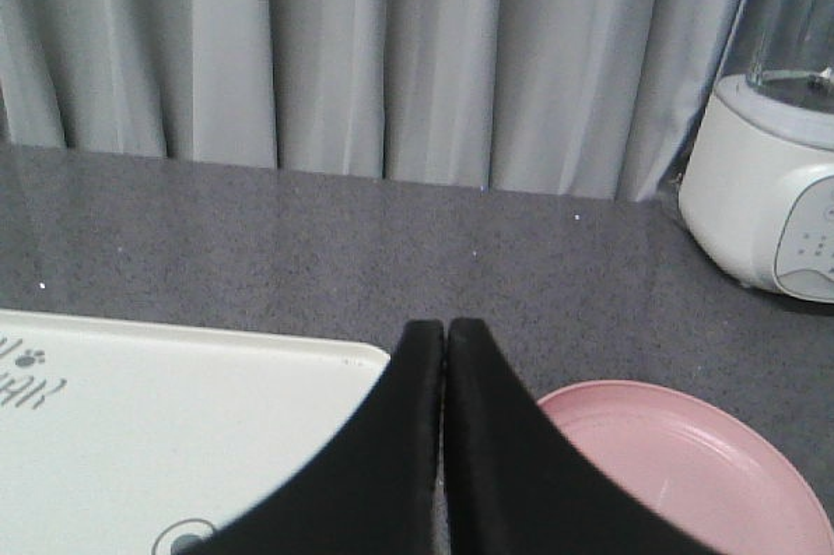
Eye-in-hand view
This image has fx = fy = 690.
How much reach is still needed along the approach axis to get level with the tray at (140, 428), in inches? Digits only.
10.9
Across and up/down, how far is the tray at (140, 428) from where the TCP is pointing, in inches?
left 7.8; down 9.3
